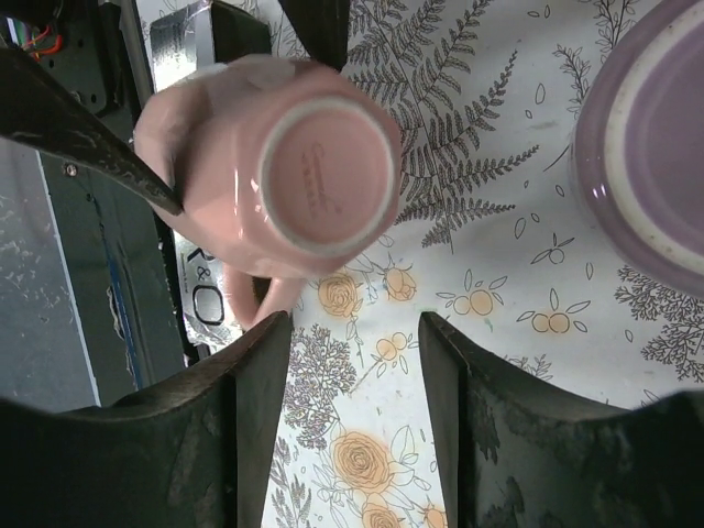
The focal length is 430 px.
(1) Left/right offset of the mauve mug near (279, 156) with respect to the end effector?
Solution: Should be 1.9 cm left.
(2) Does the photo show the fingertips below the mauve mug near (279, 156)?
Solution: Yes.
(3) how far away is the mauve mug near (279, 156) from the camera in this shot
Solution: It's roughly 12.0 cm from the lens.
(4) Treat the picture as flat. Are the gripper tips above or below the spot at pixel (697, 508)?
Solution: The gripper tips appear above the spot at pixel (697, 508) in the picture.
